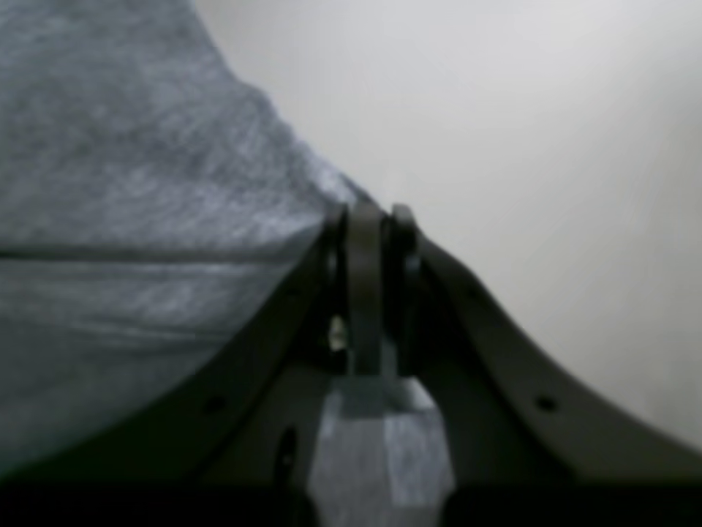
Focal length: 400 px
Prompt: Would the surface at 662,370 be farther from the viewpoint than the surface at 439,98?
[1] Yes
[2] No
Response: [1] Yes

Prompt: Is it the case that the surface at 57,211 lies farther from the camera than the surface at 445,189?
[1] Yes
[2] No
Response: [2] No

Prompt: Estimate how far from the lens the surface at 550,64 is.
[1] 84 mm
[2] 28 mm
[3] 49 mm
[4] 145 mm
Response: [4] 145 mm

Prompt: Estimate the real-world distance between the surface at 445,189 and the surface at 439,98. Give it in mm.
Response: 33 mm

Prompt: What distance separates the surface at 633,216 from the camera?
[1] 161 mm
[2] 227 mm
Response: [1] 161 mm

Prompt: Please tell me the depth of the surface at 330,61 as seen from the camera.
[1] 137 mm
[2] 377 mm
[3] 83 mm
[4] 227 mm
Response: [1] 137 mm

